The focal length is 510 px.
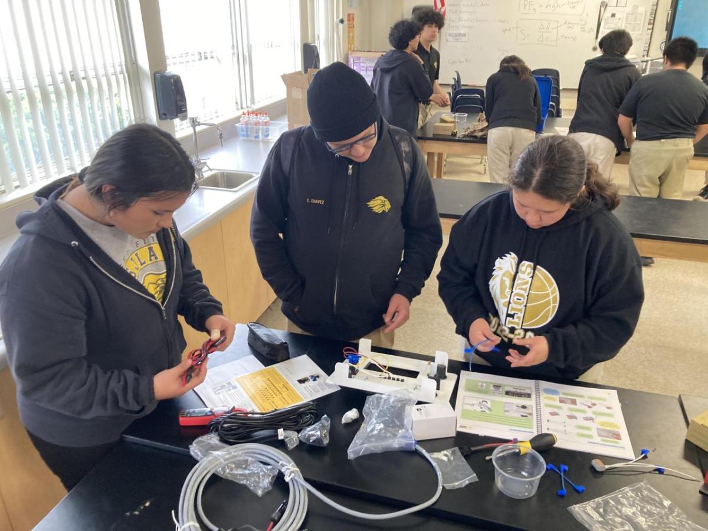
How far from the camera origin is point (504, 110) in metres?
3.90

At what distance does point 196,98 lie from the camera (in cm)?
342

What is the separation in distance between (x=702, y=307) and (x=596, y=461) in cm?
280

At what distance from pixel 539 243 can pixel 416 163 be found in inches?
17.2

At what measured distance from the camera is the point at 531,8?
653 centimetres

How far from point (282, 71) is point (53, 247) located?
14.0ft

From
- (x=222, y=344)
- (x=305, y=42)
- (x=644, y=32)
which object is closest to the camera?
(x=222, y=344)

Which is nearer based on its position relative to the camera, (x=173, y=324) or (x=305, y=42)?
(x=173, y=324)

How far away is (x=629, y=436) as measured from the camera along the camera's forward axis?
1.09 metres

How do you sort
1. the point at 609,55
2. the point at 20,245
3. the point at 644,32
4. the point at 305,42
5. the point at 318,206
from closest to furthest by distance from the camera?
the point at 20,245, the point at 318,206, the point at 609,55, the point at 305,42, the point at 644,32

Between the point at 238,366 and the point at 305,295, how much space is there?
0.33 meters

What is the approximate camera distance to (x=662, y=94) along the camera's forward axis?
3.44 m

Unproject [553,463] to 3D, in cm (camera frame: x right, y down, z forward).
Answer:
(40, 39, 102)

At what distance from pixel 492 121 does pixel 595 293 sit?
9.88 ft

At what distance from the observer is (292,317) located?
5.41ft

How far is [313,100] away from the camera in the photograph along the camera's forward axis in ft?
4.33

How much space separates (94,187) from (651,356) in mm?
2818

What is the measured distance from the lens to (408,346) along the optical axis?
2.80 m

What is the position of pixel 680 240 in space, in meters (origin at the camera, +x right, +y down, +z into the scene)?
(1.39, -0.11, 2.17)

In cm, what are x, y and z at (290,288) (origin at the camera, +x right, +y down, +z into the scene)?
(-19, 7, 155)

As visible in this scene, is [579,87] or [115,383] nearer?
[115,383]

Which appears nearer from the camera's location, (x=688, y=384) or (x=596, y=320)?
(x=596, y=320)

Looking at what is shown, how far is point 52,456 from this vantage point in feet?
3.74
